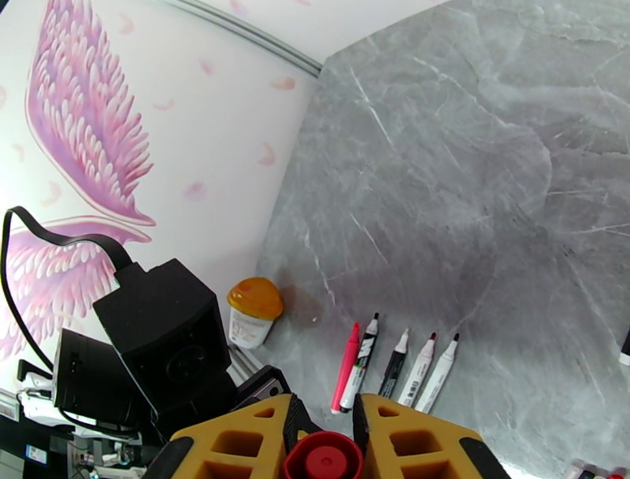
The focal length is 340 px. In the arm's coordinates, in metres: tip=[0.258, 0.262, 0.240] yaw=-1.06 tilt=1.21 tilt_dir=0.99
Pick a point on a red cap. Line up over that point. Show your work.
Red cap: at (327, 454)
Where the gripper would land: (539, 380)
Error right in the picture ≈ 0.010 m, after correcting for the viewing angle (in raw pixels, the point is left of the landing spot)
Error up in the picture ≈ -0.013 m
Picture right, in the arm's axes = (cos(yaw), sin(yaw)) = (cos(-1.06), sin(-1.06)) = (0.489, -0.872)
Picture up, in the arm's axes = (-sin(yaw), cos(yaw)) = (0.872, 0.489)
Move = error right × picture right + error up × picture up = 0.010 × (0.489, -0.872) + (-0.013) × (0.872, 0.489) = (-0.006, -0.015) m
Goal = tip + move = (0.258, 0.262) + (-0.006, -0.015) = (0.252, 0.247) m
Distance to move = √((-0.006)² + (-0.015)²) = 0.016 m
Lined up already (within 0.02 m)? 0.016 < 0.02, so yes
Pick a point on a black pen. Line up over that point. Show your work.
Black pen: at (392, 371)
Where the gripper would land: (539, 380)
Error right in the picture ≈ -0.159 m
Error up in the picture ≈ 0.040 m
Picture right, in the arm's axes = (cos(yaw), sin(yaw)) = (cos(-1.06), sin(-1.06)) = (0.489, -0.872)
Picture up, in the arm's axes = (-sin(yaw), cos(yaw)) = (0.872, 0.489)
Move = error right × picture right + error up × picture up = -0.159 × (0.489, -0.872) + 0.040 × (0.872, 0.489) = (-0.043, 0.158) m
Goal = tip + move = (0.258, 0.262) + (-0.043, 0.158) = (0.215, 0.420) m
Distance to move = √((-0.043)² + 0.158²) = 0.164 m
Lined up already (within 0.02 m)? 0.164 ≥ 0.02, so no
